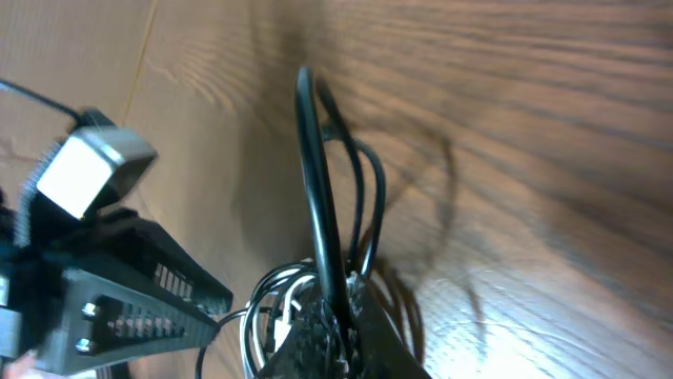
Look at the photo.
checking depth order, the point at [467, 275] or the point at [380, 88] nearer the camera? point at [467, 275]
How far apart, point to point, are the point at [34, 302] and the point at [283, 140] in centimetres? 17.7
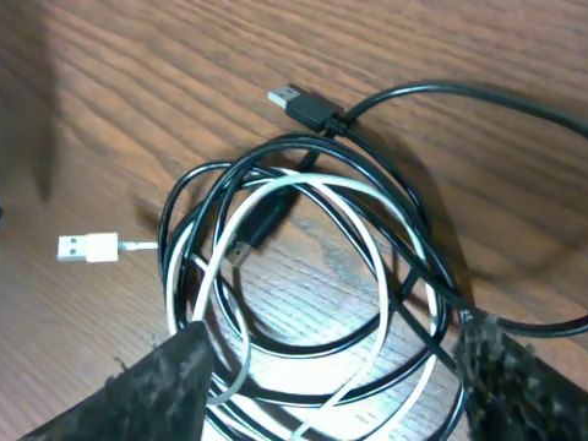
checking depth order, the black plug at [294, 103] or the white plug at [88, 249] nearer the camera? black plug
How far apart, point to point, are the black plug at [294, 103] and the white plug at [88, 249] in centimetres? 14.2
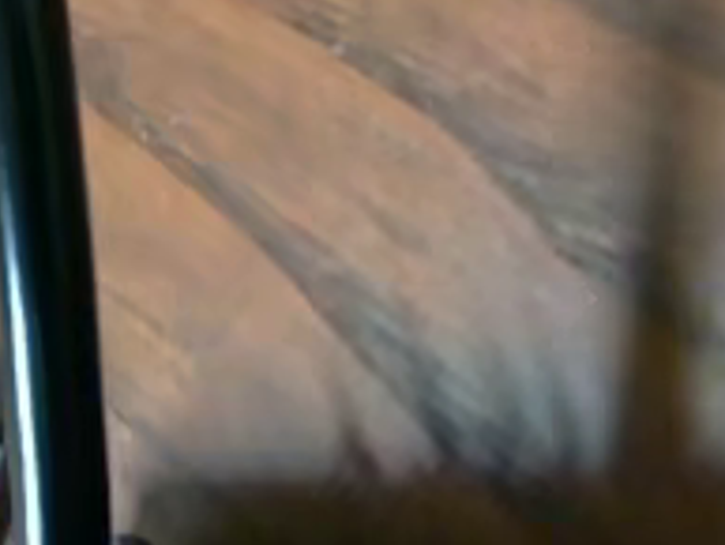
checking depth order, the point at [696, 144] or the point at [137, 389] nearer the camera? point at [696, 144]
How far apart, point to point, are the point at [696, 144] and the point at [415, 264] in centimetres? 1.9
